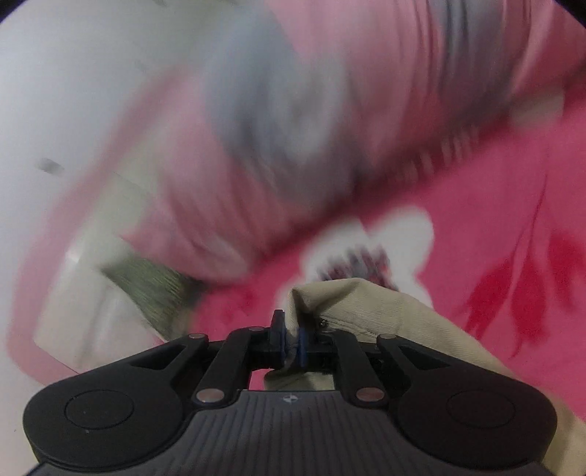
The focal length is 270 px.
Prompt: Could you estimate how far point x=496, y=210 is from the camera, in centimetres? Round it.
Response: 20cm

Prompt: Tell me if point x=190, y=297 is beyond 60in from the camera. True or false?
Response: false

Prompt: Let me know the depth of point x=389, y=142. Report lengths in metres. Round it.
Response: 0.25m

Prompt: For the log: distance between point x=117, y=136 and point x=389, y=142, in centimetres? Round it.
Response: 93cm

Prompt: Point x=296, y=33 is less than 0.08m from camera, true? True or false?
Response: false

